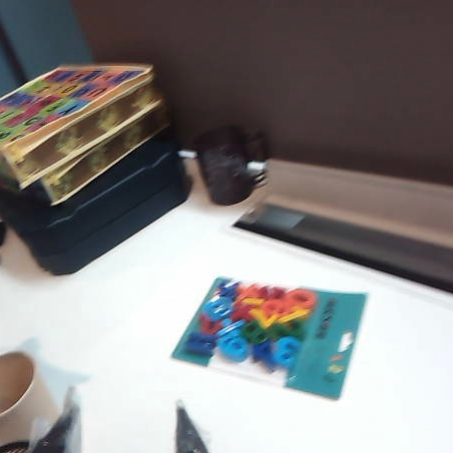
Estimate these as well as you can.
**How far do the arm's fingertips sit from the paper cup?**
Distance is 0.403 metres.

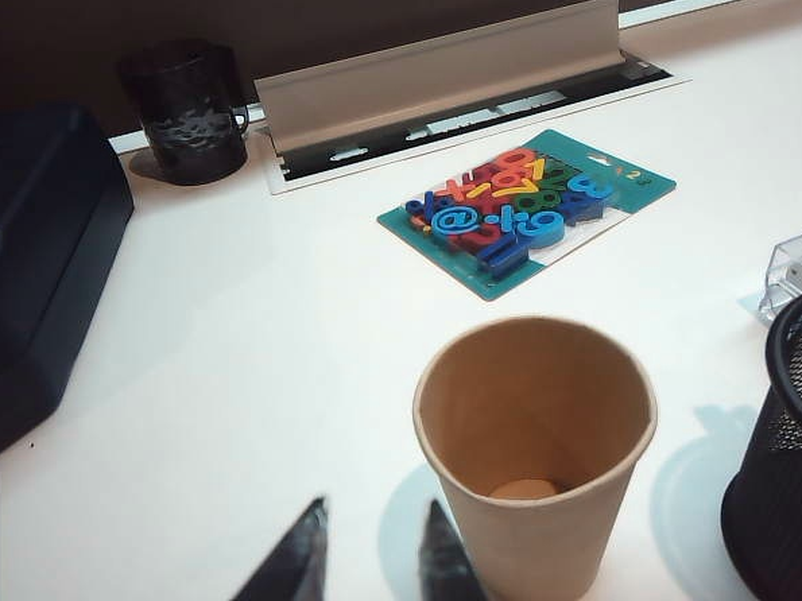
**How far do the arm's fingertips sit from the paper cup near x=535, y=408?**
Distance is 0.155 metres.

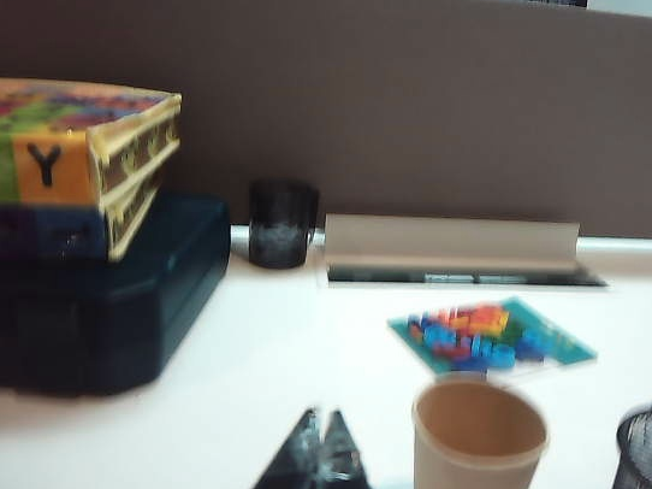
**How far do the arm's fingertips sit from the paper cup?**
Distance is 0.277 metres.

